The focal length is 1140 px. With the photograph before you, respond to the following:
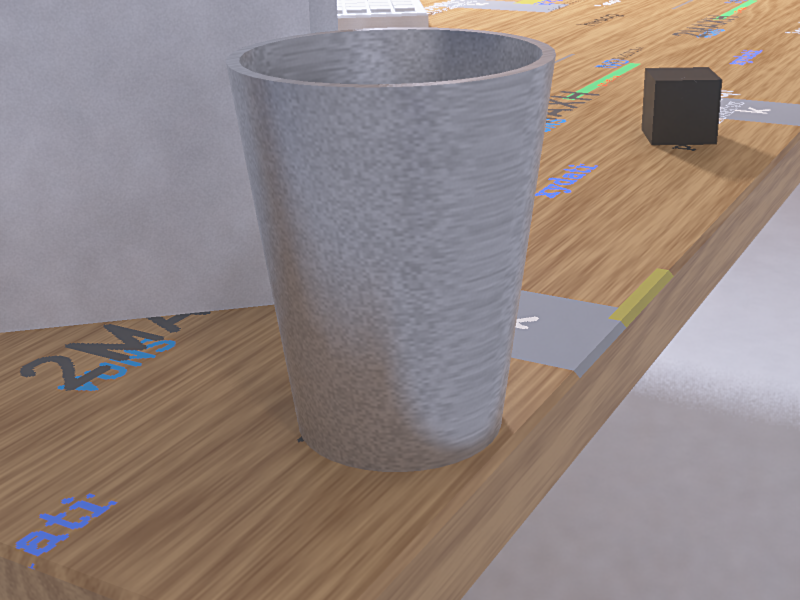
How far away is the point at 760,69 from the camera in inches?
28.50

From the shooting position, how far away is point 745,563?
166.9cm

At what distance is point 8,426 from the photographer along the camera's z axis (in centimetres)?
30.4

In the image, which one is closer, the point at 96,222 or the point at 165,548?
the point at 165,548

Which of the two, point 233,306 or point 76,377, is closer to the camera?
point 76,377

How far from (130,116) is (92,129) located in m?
0.012

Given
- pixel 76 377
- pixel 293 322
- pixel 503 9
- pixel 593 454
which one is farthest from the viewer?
pixel 593 454

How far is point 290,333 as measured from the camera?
27.5 cm

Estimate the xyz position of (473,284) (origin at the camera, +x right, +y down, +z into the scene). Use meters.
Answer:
(0.017, -0.004, 0.258)

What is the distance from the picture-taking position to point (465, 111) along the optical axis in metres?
0.237

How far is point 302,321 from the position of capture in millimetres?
267

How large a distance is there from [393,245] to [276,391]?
3.44 inches

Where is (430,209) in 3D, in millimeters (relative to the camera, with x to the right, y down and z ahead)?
(7, -19, 245)

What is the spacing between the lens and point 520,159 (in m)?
0.253

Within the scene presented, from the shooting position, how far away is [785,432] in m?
2.026

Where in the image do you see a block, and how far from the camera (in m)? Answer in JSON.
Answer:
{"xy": [681, 106], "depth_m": 0.549}

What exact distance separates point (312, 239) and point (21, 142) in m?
0.134
